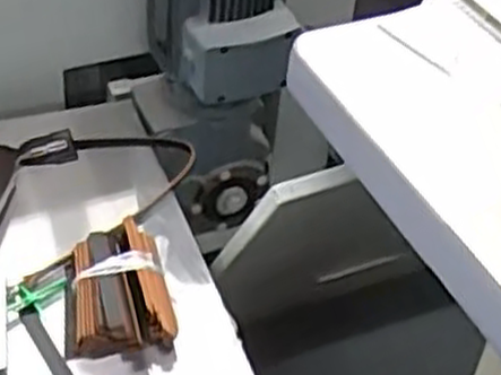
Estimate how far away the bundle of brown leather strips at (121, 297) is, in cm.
81.8
